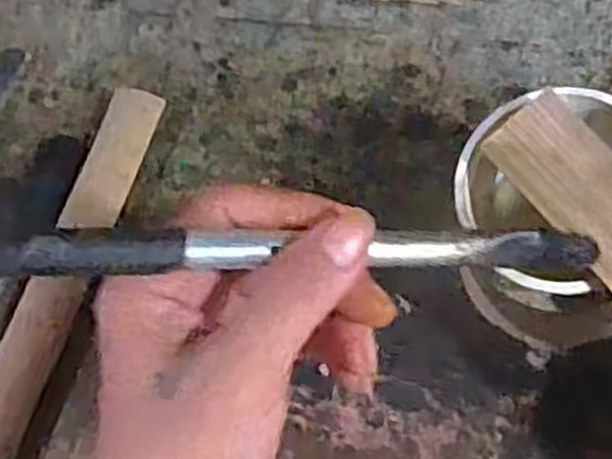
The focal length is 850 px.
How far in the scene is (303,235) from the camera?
28.2 centimetres

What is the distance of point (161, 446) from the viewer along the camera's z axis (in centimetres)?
27.4

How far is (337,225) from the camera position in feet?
0.918

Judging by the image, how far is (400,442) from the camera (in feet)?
1.473

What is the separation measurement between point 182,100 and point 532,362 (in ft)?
0.874

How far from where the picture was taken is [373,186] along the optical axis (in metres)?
0.500

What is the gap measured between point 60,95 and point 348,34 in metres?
0.186

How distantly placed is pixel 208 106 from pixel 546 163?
256 millimetres

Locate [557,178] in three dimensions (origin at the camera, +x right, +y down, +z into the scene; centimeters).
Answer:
(10.5, -2.1, 34.5)

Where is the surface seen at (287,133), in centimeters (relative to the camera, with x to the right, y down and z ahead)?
(-1.0, -6.0, 52.1)

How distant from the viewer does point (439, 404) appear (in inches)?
17.74

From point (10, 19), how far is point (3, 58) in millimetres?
35

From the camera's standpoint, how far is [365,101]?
518 mm

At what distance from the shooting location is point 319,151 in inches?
20.24

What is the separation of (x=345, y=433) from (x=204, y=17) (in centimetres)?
28.2

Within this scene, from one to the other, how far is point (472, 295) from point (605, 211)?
125 millimetres

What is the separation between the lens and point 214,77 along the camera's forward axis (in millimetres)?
546

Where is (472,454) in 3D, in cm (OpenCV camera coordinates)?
(8.5, 11.2, 43.9)
